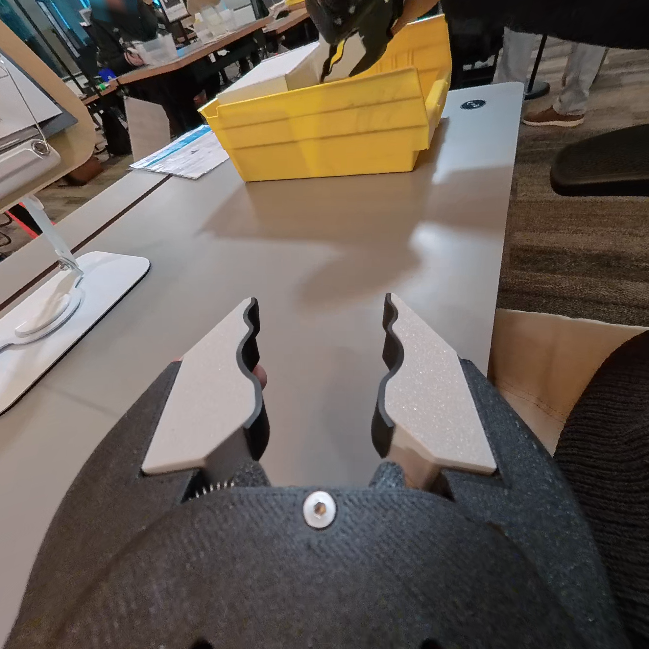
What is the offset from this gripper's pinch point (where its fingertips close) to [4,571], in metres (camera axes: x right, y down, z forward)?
(-0.198, 0.167, 0.016)

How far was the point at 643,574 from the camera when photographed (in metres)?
0.131

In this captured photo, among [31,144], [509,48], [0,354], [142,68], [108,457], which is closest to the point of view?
[108,457]

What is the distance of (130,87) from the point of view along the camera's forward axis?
2.025 metres

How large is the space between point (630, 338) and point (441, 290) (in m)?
0.189

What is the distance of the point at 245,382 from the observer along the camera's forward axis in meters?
0.082

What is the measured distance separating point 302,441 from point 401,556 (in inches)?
5.41

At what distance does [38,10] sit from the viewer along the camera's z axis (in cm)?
384.9

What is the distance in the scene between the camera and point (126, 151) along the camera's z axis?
375.3 cm

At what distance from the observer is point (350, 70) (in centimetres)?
34.6

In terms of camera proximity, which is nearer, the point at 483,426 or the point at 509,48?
the point at 483,426

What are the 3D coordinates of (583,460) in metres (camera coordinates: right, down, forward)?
(0.175, 0.092, 0.184)

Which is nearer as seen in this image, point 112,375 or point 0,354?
point 112,375

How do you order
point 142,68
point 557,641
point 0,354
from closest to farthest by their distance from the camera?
point 557,641, point 0,354, point 142,68

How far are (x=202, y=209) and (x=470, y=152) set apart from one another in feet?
1.241

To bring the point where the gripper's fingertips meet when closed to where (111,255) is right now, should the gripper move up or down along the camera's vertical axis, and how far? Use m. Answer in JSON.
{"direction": "up", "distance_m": 0.085}

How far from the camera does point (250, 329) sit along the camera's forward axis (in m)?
0.104

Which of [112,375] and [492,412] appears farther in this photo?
[112,375]

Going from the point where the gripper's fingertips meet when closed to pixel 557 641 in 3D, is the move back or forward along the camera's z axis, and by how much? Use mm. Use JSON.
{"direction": "back", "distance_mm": 116}

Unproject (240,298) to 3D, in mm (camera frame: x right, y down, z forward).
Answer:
(-84, -26, 273)

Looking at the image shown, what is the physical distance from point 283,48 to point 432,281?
10.705 feet

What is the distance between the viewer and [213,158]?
0.545 m

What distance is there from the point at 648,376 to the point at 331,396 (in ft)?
0.731

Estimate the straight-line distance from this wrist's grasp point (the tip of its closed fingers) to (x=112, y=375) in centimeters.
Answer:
22.5

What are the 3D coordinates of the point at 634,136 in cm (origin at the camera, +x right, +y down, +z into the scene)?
(26.7, -16.2, 23.5)

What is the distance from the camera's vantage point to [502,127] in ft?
1.156

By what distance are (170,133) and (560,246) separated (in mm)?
2744
